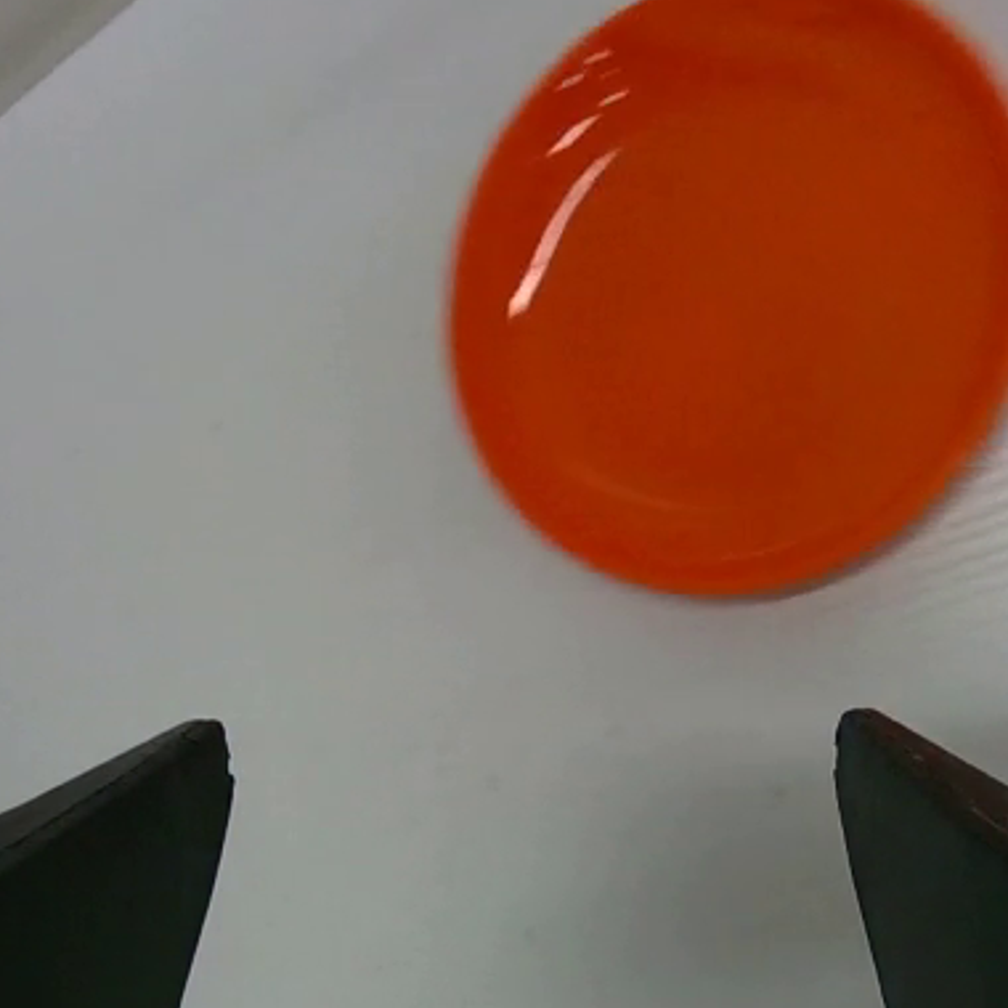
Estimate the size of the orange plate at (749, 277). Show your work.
Real size ≈ 14.8 cm
Edge pixels: (558, 544), (935, 17)
Size in the image = √((935 - 558)² + (544 - 17)²) = 648 px
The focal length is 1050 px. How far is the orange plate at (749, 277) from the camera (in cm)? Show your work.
Distance from the camera = focal length · real size / size in the image = 1050 · 14.8 / 648 = 24.0 cm
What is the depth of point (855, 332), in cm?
24.5
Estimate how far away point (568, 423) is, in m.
0.278
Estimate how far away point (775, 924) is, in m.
0.262
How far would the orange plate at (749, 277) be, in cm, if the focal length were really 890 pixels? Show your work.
Distance from the camera = focal length · real size / size in the image = 890 · 14.8 / 648 = 20.3 cm
